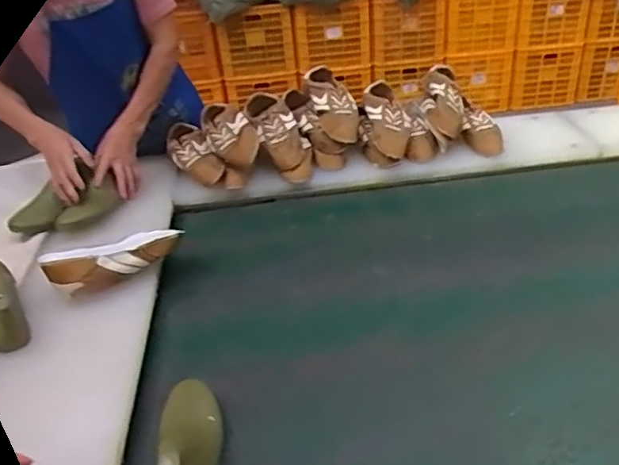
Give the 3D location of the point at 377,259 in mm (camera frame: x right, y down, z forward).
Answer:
(134, 54, 1154)

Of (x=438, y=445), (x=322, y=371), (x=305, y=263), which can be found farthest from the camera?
(x=305, y=263)

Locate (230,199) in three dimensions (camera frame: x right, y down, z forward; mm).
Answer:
(-176, -73, 1324)

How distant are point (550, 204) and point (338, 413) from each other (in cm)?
70.3

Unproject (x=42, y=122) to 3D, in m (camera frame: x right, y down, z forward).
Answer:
(-0.553, -0.228, 1.252)

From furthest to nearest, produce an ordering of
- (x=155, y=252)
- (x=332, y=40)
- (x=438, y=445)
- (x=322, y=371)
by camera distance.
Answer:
(x=332, y=40), (x=155, y=252), (x=322, y=371), (x=438, y=445)

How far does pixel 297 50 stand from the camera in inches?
109.91

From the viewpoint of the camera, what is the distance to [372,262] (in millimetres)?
1151

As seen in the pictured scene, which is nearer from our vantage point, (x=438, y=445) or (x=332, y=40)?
(x=438, y=445)

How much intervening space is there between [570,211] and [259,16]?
1.88 metres

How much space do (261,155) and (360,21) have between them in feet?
5.66

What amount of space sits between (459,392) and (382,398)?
0.11 m

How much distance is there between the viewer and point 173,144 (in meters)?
1.33

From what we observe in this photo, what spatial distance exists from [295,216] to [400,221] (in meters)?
0.23

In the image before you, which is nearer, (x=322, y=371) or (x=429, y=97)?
(x=322, y=371)

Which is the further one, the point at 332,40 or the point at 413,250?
the point at 332,40

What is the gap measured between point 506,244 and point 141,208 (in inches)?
30.29

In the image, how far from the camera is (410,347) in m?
0.91

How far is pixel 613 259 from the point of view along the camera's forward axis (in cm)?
111.0

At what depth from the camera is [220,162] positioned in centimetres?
129.1

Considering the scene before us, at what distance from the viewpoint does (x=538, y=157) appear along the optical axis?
1.39 meters

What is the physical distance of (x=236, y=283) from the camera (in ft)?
3.76

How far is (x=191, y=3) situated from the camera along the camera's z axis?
8.766 ft
